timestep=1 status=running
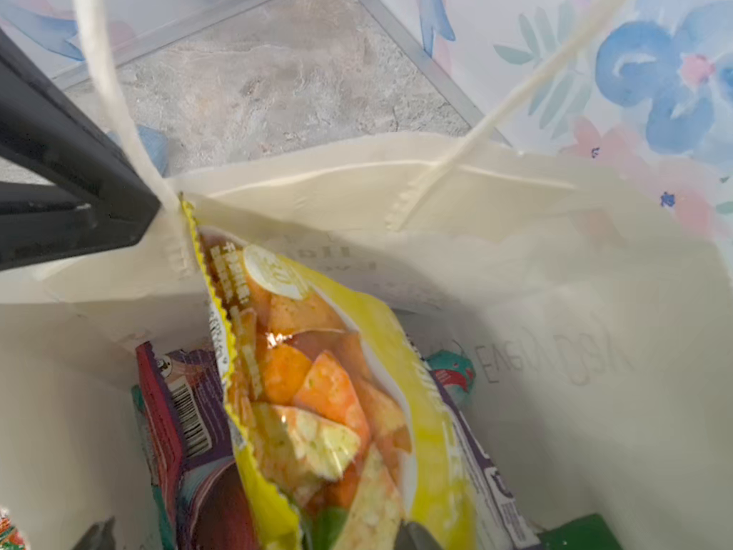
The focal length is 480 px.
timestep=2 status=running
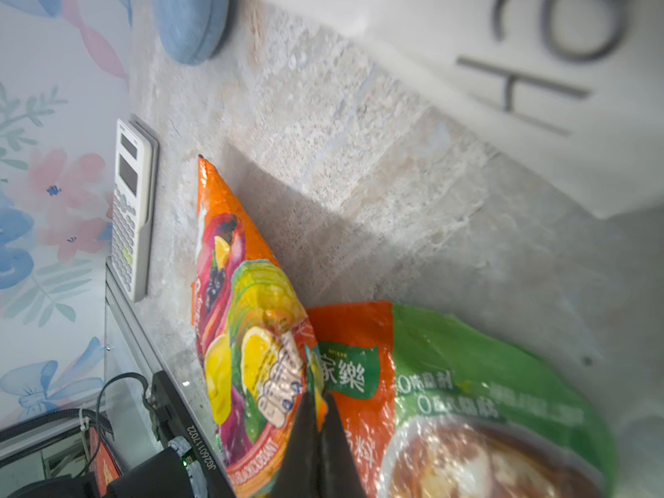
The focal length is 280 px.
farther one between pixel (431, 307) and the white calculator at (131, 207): The white calculator at (131, 207)
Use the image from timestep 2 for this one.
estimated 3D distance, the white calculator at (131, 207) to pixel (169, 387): 17.5 centimetres
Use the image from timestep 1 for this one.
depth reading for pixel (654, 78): 43.1 centimetres
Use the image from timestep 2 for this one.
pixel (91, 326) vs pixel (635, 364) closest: Pixel (635, 364)
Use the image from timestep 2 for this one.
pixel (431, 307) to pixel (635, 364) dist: 5.3 centimetres
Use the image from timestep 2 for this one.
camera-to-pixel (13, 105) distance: 27.7 centimetres
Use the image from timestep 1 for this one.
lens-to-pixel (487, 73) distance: 53.5 centimetres
